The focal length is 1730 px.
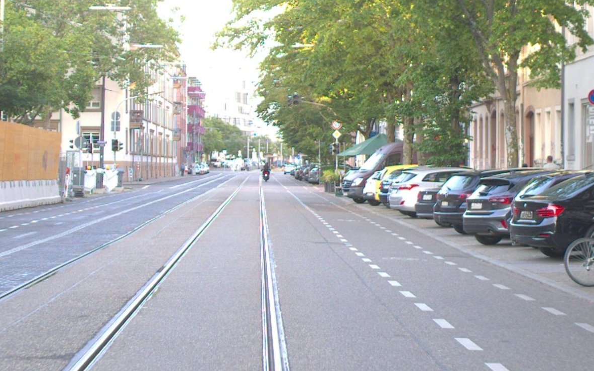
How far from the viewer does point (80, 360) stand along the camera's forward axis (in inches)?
528

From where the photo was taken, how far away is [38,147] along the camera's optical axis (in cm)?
6225

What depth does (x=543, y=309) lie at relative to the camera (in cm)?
1903

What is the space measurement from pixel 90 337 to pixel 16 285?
6.30m

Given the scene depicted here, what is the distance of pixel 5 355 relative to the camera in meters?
13.6

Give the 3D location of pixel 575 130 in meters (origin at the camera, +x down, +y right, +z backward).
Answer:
(-1.97, 9.99, -62.18)

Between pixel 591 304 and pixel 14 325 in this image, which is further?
pixel 591 304

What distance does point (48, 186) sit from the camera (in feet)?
215

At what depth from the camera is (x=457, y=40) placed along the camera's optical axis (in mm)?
44585

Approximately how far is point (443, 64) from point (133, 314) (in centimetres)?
3622

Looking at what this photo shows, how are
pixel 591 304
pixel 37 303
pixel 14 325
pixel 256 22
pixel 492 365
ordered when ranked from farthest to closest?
pixel 256 22 → pixel 591 304 → pixel 37 303 → pixel 14 325 → pixel 492 365

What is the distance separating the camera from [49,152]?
65.7 meters

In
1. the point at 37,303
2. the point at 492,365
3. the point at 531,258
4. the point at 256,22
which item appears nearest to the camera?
the point at 492,365

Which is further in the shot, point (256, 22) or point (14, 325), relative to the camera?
point (256, 22)

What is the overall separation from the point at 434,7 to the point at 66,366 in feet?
105

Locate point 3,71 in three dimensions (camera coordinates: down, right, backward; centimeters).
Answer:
(-516, -1337, -7853)

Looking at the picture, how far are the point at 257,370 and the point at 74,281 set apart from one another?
9.88 m

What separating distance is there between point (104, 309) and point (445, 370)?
6005 millimetres

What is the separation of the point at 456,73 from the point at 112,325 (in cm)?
3014

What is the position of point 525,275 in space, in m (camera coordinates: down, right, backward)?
(1.32, 3.36, -25.47)

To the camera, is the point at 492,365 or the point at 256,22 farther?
the point at 256,22

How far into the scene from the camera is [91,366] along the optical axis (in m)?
13.0

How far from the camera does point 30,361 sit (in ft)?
43.6
